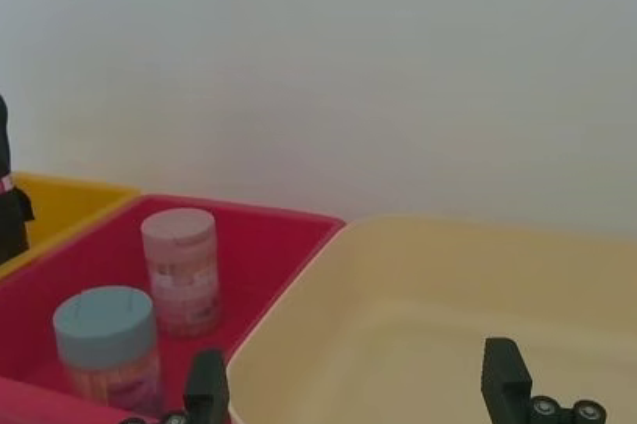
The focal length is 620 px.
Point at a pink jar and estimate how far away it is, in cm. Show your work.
Pixel: (180, 236)
Edge pixels: (176, 209), (190, 336)
Size in pixels = √((190 − 176)² + (336 − 209)²) = 128 px
Physical size ≈ 8.9 cm
Depth = focal length × physical size ÷ size in pixels = 620 × 8.9 ÷ 128 = 43.1 cm
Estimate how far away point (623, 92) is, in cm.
41.9
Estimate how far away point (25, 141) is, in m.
0.612
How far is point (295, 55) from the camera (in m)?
0.487
